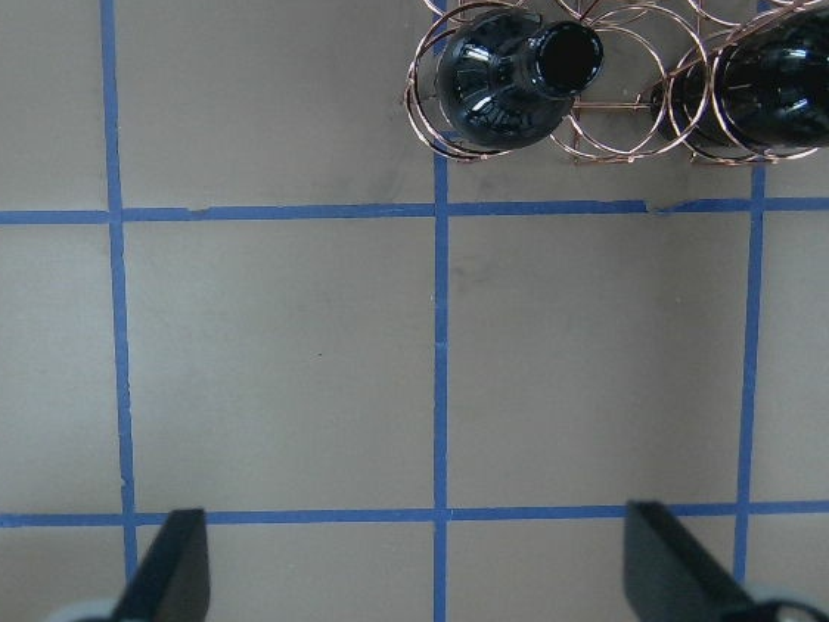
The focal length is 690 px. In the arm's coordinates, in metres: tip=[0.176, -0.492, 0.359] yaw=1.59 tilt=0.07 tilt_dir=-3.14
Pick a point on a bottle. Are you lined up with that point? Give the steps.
Bottle: at (506, 102)
Where the gripper would land: (377, 324)
Gap right in the picture ≈ 0.062 m
Gap up in the picture ≈ 0.130 m
Picture right, in the arm's axes = (cos(yaw), sin(yaw)) = (cos(1.59), sin(1.59)) = (-0.019, 1.000)
Picture up, in the arm's axes = (-sin(yaw), cos(yaw)) = (-1.000, -0.019)
Move = gap right × picture right + gap up × picture up = 0.062 × (-0.019, 1.000) + 0.130 × (-1.000, -0.019) = (-0.131, 0.060) m
New position = tip + move = (0.176, -0.492) + (-0.131, 0.060) = (0.045, -0.432) m
Distance to move = √((-0.131)² + 0.060²) = 0.144 m
Lined up (within 0.02 m)? 0.144 ≥ 0.02, so no
